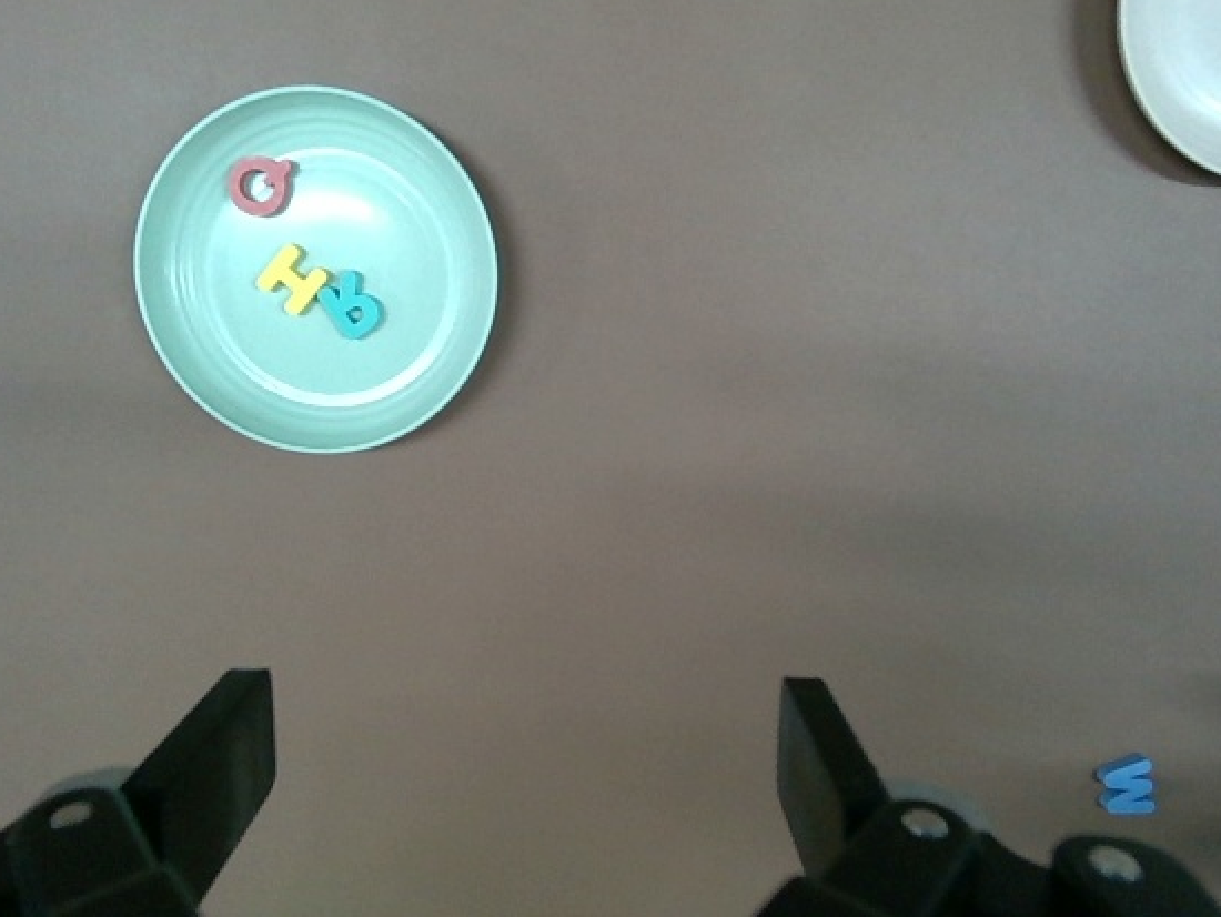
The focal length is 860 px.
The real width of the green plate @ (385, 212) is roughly 19.7 centimeters.
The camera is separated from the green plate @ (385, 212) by 48.0 centimeters.
